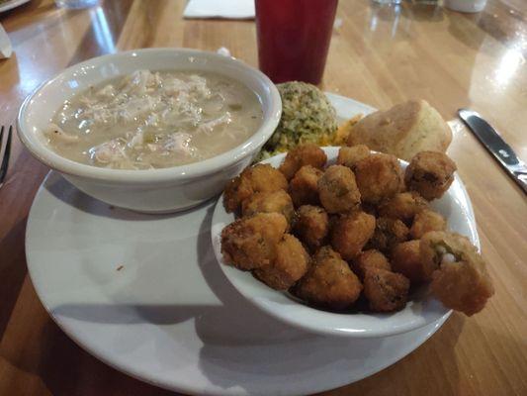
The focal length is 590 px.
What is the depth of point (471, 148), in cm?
43.4
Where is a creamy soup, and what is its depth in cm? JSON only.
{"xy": [155, 120], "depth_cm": 37.7}
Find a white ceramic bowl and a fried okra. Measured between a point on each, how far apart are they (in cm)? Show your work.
White ceramic bowl: pixel (349, 322), depth ~ 26.6 cm
Fried okra: pixel (457, 271), depth ~ 26.3 cm
Offset in the image plane ~ 5.3 cm
Depth offset = 26.6 - 26.3 = 0.3 cm
Distance = sqrt(offset in the image plane**2 + depth offset**2) = sqrt(5.3**2 + 0.3**2) = 5.3 cm
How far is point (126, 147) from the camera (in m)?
0.35
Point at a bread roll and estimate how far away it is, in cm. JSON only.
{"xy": [402, 130], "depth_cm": 38.2}
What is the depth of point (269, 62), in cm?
50.4
